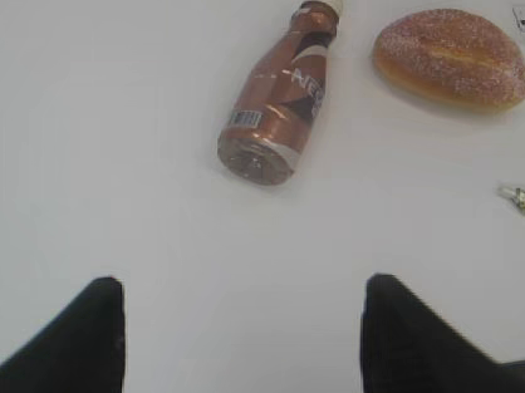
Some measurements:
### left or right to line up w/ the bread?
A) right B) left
A) right

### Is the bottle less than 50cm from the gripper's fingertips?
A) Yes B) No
A) Yes

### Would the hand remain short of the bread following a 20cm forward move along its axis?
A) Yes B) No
A) Yes

